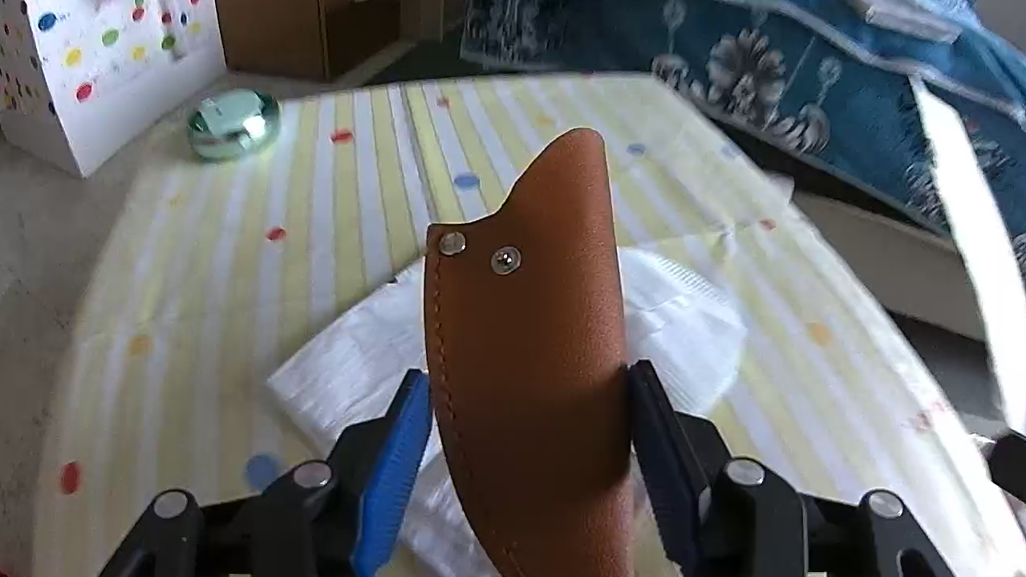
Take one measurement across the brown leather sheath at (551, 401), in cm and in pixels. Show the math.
Actual size ≈ 4.6 cm
Edges: (433, 413), (626, 395)
Apparent size = √((626 − 433)² + (413 − 395)²) = 194 px
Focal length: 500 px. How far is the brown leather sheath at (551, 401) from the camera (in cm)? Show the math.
Depth = focal length × actual size / apparent size = 500 × 4.6 / 194 = 11.9 cm
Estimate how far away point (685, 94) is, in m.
0.51
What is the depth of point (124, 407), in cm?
14.9
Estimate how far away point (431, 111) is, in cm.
32.8
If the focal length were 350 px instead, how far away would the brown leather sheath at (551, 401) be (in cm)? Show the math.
Depth = focal length × actual size / apparent size = 350 × 4.6 / 194 = 8.3 cm
